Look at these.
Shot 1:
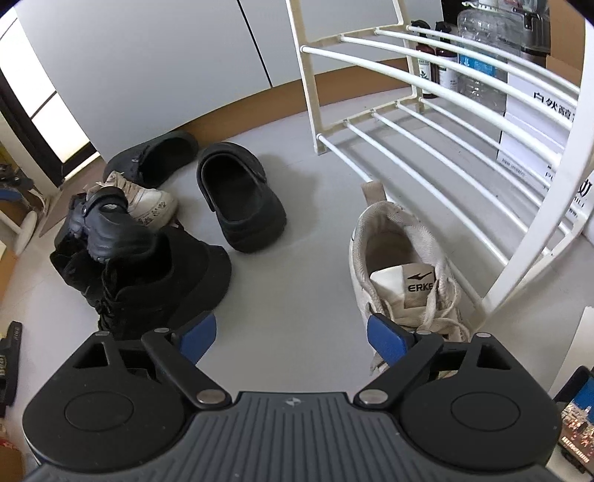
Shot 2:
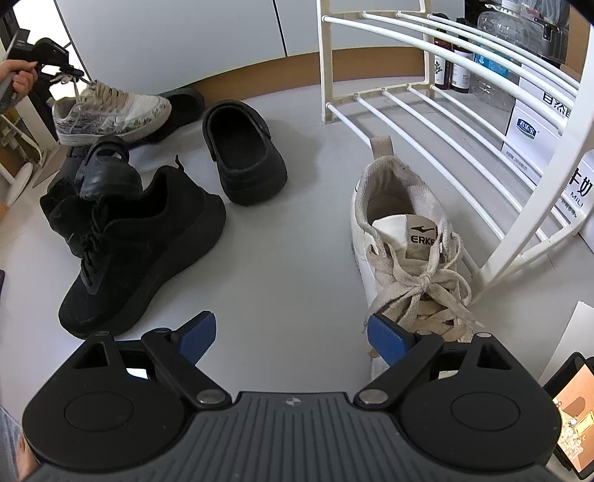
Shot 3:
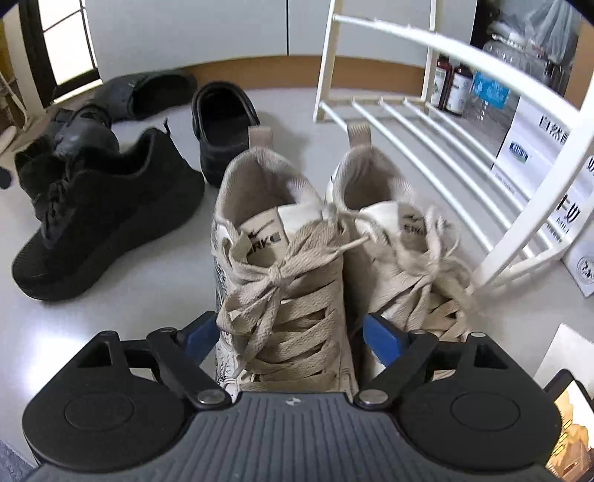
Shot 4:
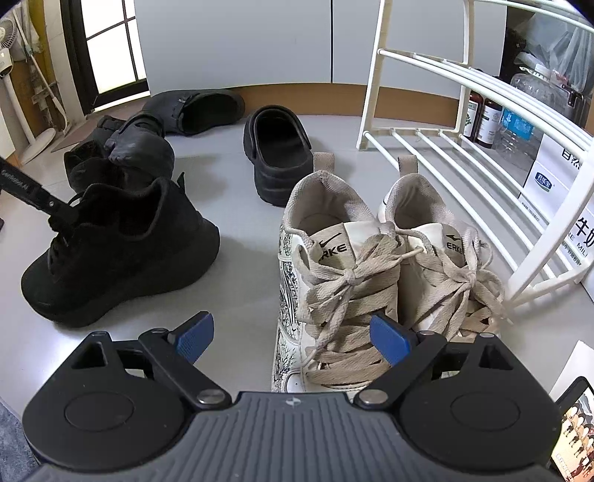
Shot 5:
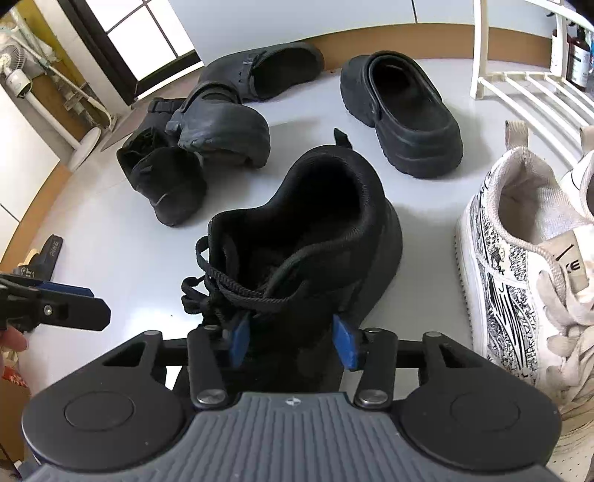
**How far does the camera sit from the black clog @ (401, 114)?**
27.4 centimetres.

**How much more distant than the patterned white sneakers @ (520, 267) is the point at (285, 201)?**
6.6 centimetres.

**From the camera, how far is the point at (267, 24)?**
42.4 centimetres.

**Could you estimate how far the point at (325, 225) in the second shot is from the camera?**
34.2 centimetres.

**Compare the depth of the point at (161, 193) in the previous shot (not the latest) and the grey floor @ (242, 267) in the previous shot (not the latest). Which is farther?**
The grey floor @ (242, 267) in the previous shot (not the latest).

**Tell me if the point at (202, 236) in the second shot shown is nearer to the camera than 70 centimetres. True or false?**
True.

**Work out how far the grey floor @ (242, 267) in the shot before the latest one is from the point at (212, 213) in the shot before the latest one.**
12.0 centimetres.

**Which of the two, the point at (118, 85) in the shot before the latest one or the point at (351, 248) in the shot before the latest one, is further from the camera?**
The point at (118, 85) in the shot before the latest one.

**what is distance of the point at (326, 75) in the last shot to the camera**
50.8 centimetres.

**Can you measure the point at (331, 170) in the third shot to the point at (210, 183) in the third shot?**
17.0 centimetres.

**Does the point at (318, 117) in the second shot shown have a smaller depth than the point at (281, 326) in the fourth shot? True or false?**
False.

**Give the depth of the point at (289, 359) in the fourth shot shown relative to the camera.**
19.1 centimetres.

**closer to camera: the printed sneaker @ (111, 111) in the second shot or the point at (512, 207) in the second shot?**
The point at (512, 207) in the second shot.

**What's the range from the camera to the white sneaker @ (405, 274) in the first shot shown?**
20.1 centimetres.

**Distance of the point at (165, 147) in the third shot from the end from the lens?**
26.4 centimetres.

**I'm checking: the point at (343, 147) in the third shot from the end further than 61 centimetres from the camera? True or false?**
False.

